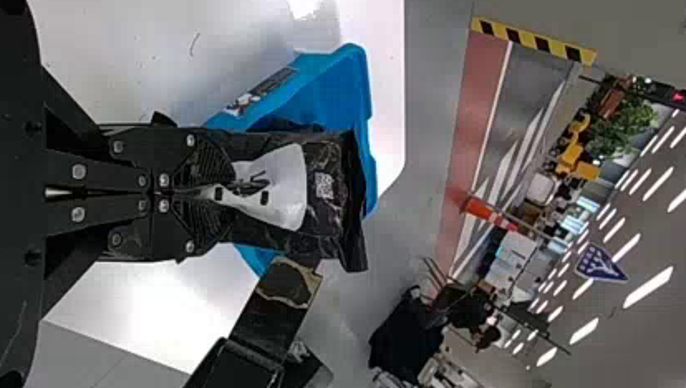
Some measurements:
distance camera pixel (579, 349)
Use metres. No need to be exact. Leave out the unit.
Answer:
5.4
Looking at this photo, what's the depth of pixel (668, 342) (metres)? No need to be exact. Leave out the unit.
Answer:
3.9
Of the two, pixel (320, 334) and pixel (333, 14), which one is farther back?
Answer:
pixel (320, 334)
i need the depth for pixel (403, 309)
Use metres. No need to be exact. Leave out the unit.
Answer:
4.6
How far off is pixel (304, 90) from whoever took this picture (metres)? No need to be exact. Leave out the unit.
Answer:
0.5
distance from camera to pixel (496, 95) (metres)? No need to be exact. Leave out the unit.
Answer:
3.6
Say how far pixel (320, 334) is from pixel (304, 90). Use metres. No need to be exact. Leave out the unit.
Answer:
3.1
